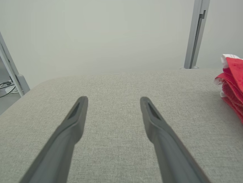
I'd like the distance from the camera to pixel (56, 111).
293 mm

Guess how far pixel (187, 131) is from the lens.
217 mm

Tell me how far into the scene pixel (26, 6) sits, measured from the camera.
620 mm

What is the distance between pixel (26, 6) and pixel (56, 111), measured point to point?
632 mm

